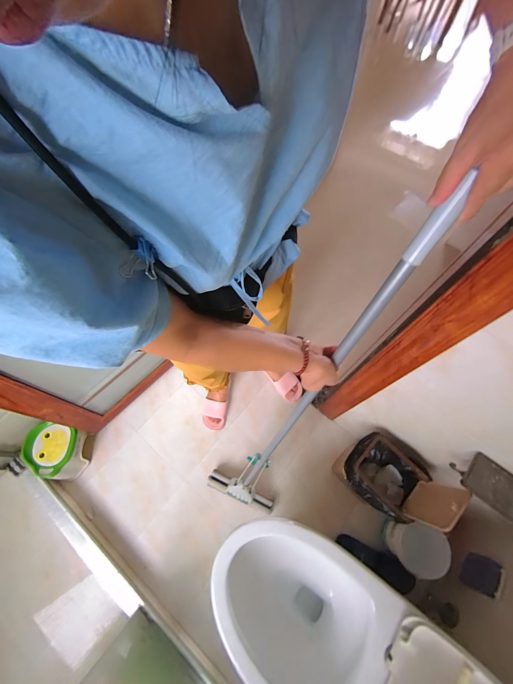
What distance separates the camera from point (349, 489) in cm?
112.9

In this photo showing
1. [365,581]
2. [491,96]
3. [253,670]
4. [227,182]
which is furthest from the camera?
[365,581]

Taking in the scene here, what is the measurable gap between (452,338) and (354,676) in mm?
841

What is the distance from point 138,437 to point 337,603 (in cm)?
90.5

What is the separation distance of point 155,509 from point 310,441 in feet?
2.25

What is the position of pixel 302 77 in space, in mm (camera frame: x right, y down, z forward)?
(32, -185, 193)

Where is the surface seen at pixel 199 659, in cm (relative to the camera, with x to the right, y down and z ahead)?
(-18.0, 100.4, 87.4)

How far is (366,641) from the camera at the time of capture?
679 mm

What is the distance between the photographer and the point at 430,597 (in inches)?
35.07

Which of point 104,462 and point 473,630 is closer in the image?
point 473,630

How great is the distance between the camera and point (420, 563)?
91.1cm

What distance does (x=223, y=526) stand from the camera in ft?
3.46

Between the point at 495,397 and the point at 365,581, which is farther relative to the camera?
the point at 365,581

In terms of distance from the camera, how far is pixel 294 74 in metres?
0.19

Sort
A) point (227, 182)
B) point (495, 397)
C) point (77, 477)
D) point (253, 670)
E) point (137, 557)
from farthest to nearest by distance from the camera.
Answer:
point (77, 477) > point (137, 557) > point (253, 670) > point (495, 397) > point (227, 182)

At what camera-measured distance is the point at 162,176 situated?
169mm

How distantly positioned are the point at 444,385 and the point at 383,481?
53.9 cm

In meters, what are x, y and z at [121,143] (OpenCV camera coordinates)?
(-0.072, -0.106, 0.148)

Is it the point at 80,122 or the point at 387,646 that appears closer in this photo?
the point at 80,122

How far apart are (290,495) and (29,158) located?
4.022 ft

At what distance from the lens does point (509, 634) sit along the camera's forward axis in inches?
28.46

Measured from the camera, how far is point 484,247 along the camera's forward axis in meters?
0.40

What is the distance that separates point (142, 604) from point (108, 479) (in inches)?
16.90
